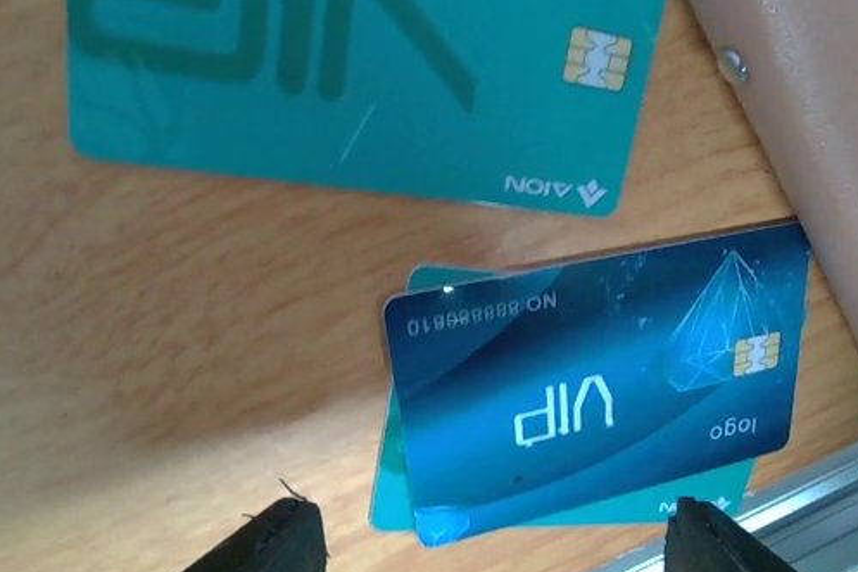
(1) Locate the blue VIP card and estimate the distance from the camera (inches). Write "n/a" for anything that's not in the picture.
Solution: [591, 389], 5.2 in
